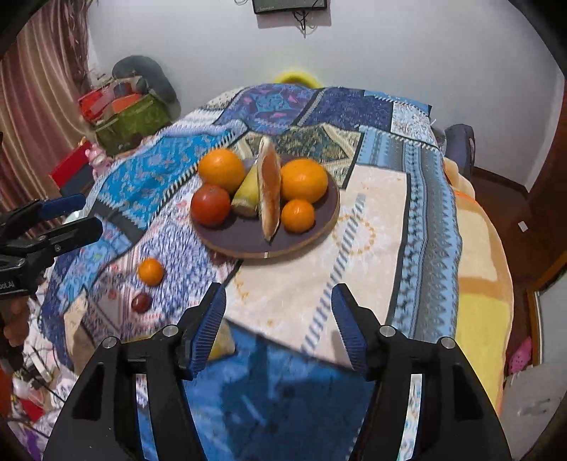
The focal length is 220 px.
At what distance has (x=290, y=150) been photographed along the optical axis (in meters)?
0.37

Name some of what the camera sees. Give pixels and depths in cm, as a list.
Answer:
- small dark red fruit (141, 302): 20.1 cm
- yellow banana (223, 346): 16.5 cm
- round dark plate (245, 238): 25.1 cm
- upright papaya slice (269, 192): 22.7 cm
- blanket (390, 220): 25.0 cm

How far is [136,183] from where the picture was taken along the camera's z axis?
1.118 ft

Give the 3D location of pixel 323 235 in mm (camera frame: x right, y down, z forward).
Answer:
(52, 1, 246)

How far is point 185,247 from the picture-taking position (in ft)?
0.85

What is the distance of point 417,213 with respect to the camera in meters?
0.25

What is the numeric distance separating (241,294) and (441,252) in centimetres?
23.9

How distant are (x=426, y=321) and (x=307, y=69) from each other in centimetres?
134.7

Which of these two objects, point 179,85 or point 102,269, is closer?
point 102,269

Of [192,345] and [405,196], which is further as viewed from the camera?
[405,196]

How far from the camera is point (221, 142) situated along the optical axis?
38.8cm

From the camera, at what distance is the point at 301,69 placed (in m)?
1.02

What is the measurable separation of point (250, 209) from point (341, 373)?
200 mm

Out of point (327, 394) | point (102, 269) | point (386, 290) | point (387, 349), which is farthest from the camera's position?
point (102, 269)

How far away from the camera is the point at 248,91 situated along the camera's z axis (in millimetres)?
506

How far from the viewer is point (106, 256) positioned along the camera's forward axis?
0.24m

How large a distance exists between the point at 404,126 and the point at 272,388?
1.715 feet

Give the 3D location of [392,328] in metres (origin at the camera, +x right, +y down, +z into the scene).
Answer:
(0.045, 0.036, 0.072)
